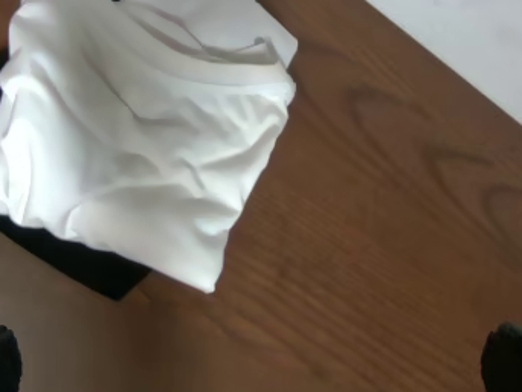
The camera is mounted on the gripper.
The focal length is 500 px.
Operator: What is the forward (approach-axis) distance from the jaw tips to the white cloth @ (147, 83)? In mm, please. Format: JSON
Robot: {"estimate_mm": 249}
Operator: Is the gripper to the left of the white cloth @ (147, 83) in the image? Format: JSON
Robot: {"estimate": false}
